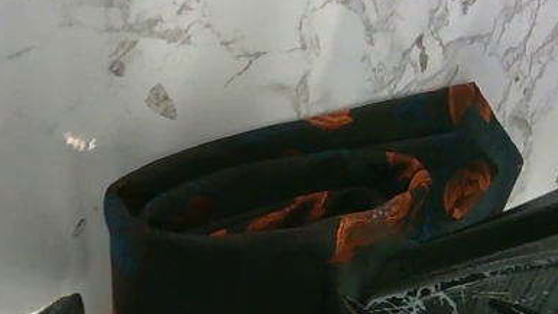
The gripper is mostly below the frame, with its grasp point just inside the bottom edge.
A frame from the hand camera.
Prompt: Are my finger tips less than 5 cm off from the fabric at (263,264)? Answer yes or no.
Response: Yes

